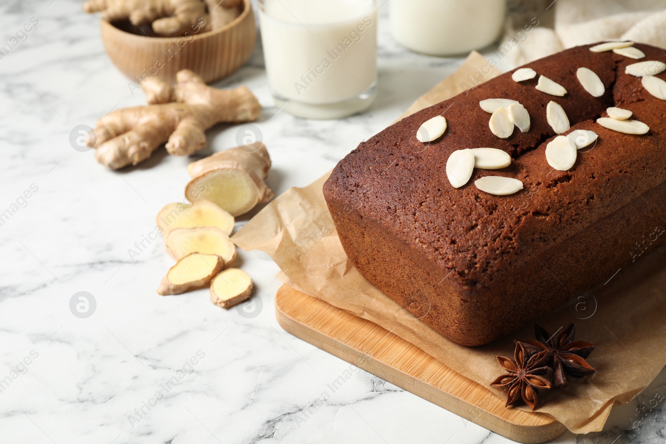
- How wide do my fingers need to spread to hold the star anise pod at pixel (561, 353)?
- 29 mm
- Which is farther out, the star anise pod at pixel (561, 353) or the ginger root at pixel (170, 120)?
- the ginger root
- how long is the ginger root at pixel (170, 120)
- 94 mm
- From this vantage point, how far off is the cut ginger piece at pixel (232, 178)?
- 472 mm
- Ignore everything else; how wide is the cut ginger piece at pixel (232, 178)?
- 43 mm
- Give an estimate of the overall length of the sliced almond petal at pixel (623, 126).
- 24 mm
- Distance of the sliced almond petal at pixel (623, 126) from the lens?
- 415 mm
